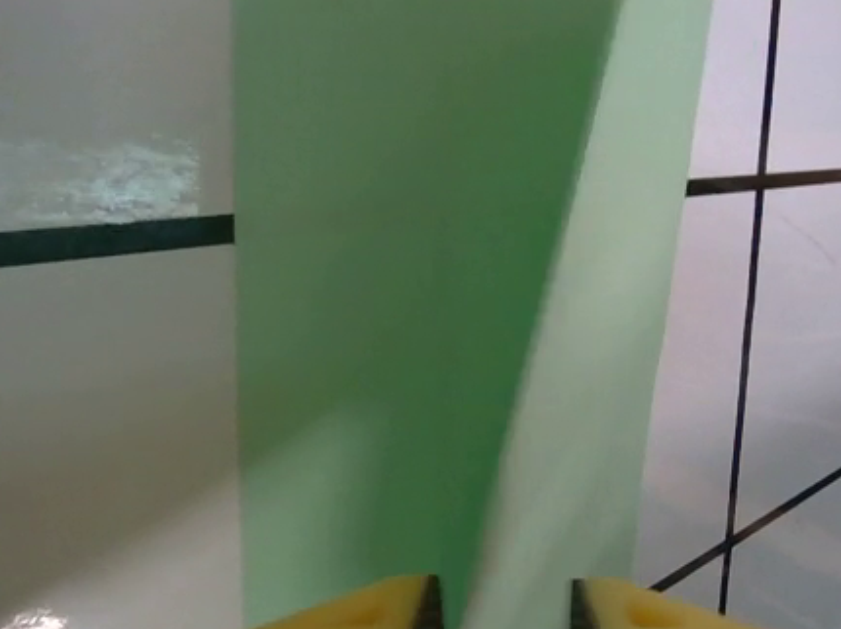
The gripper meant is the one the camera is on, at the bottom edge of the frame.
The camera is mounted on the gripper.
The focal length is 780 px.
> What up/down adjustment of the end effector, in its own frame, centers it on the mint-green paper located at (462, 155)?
41 mm up
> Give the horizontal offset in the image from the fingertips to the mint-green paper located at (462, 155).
7 mm to the left
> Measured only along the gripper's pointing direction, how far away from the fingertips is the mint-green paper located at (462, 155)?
about 58 mm
